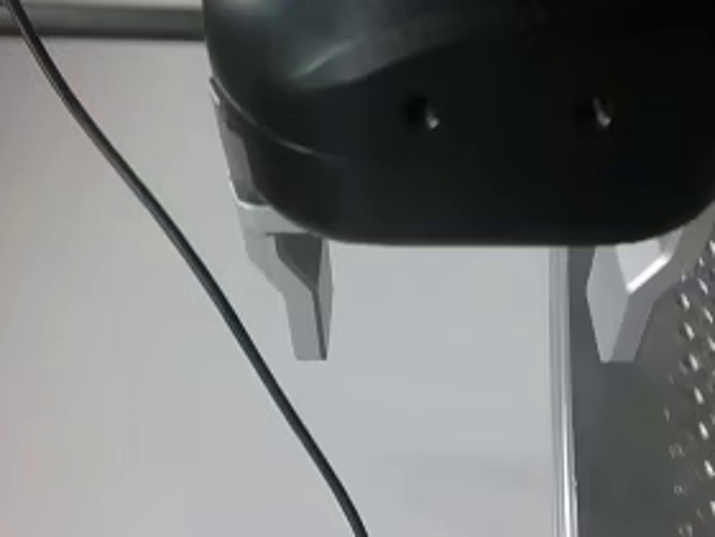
am i right that pixel (x=16, y=70) is further from camera than pixel (x=297, y=502)
Yes
Estimate how far from the lens pixel (x=537, y=395) is. In metres, please. Digits only.
0.402
Is pixel (x=644, y=474) further back in the scene than pixel (x=21, y=190)?
No
